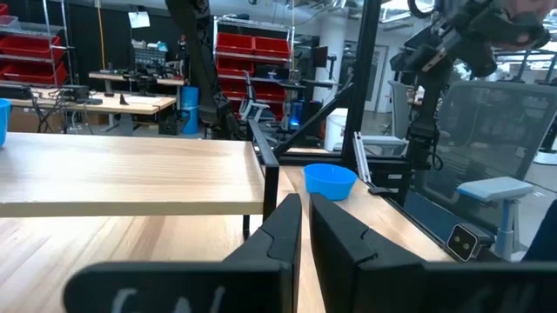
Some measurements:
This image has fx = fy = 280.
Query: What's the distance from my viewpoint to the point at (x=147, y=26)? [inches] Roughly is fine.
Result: 162 in.
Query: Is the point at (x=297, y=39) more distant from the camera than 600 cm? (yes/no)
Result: No.
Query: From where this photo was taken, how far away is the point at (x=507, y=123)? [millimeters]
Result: 1129 mm.
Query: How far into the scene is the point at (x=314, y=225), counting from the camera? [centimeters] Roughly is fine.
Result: 9 cm.
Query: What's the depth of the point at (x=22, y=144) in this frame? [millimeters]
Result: 310 mm.
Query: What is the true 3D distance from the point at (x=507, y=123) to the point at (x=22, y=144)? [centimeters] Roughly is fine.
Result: 146 cm.
